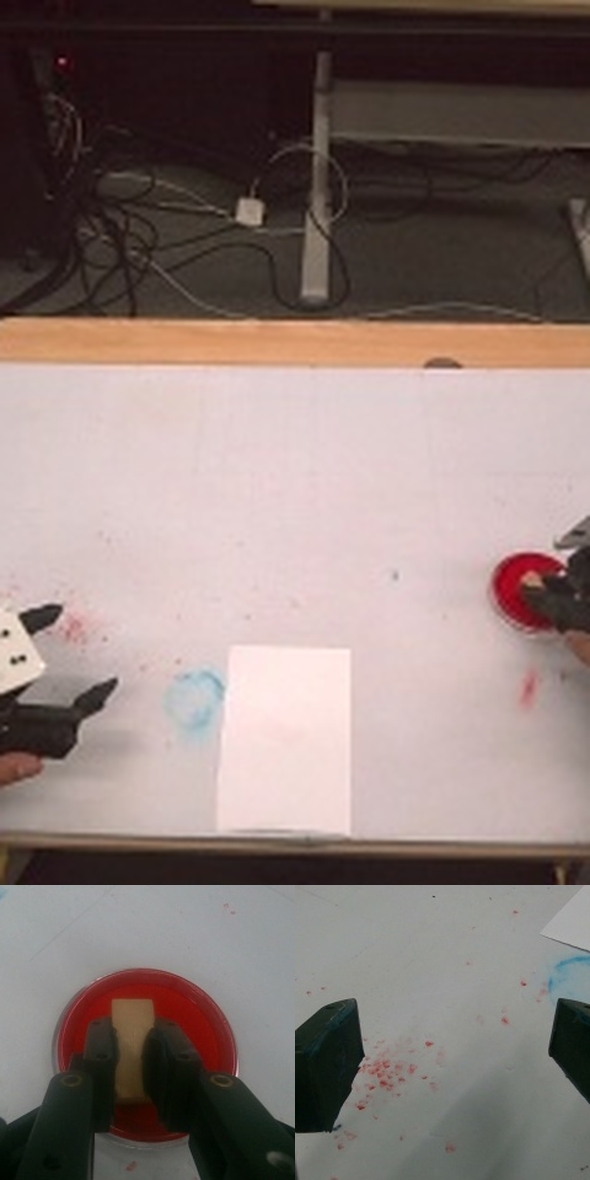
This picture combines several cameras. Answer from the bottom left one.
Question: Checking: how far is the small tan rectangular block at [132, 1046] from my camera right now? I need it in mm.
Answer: about 94 mm

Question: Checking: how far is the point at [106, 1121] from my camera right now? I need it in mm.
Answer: about 77 mm

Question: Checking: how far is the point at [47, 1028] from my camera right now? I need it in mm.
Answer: about 125 mm

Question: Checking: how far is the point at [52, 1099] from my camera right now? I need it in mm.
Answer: about 62 mm

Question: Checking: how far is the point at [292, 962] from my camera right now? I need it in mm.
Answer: about 164 mm

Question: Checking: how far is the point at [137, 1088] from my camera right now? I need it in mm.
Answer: about 91 mm

